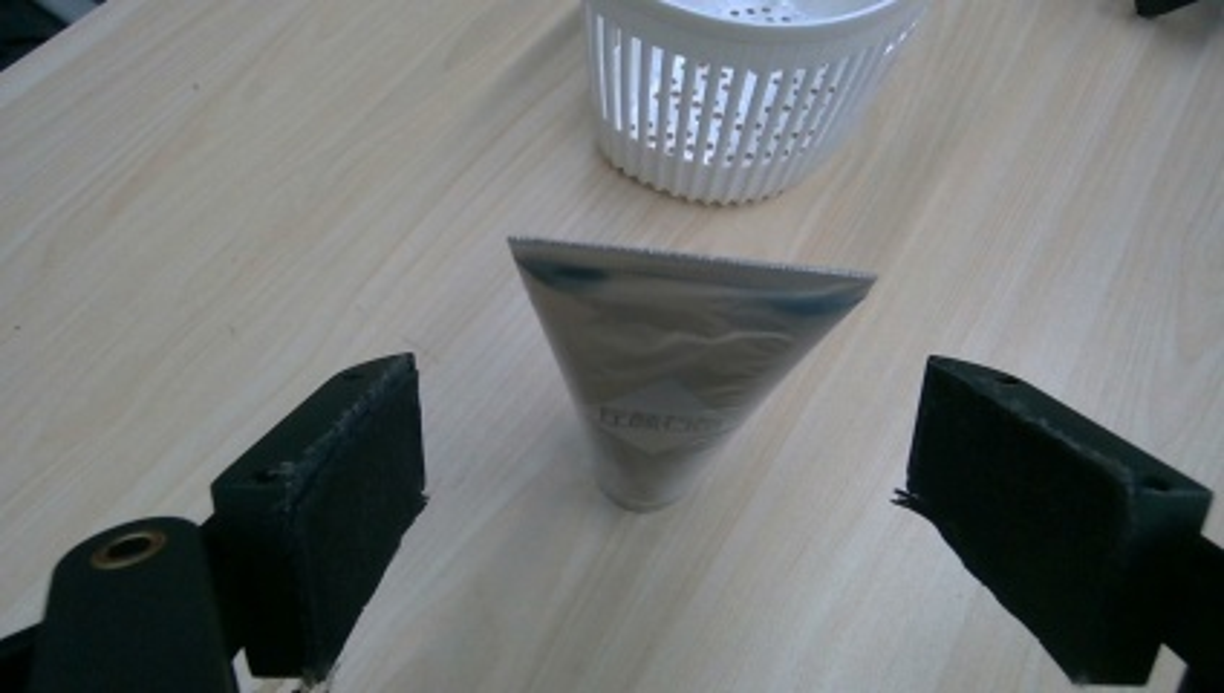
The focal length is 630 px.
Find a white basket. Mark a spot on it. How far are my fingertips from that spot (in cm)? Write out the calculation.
Where the fingertips would meet: at (665, 388), depth ≈ 11.4 cm
White basket: at (766, 105), depth ≈ 22.5 cm
Forward = object depth − fingertip depth = 22.5 − 11.4 = 11.1 cm
Right of the fingertips ≈ 4.6 cm
Down from the fingertips ≈ -9.4 cm
Straight-line distance = √(forward² + right² + down²) = √(11.1² + 4.6² + (-9.4)²) = 15.3 cm
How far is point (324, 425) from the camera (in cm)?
7.6
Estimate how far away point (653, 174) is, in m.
0.270
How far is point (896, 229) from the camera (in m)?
0.278
